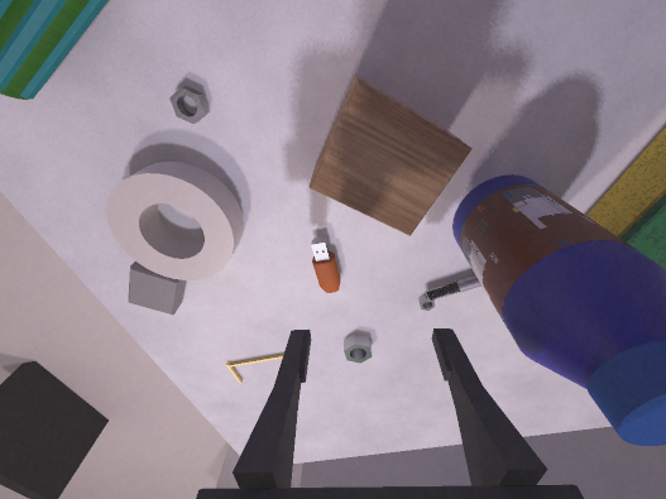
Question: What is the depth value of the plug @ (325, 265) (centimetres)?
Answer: Approximately 17.9 cm.

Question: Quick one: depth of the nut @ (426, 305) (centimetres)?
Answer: It's roughly 20.6 cm from the lens.

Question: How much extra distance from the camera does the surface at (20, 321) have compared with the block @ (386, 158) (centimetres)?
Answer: My estimate is 117.7 cm.

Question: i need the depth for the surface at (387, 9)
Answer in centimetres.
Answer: The surface at (387, 9) sits about 12.7 cm away.

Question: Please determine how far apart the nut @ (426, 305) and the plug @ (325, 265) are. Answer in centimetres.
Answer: About 7.9 cm, straight-line.

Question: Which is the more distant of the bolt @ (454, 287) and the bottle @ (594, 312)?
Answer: The bolt is the more distant one.

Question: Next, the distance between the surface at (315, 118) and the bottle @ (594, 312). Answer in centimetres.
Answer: approx 13.4 cm

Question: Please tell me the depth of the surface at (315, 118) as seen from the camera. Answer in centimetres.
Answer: The surface at (315, 118) sits about 15.0 cm away.

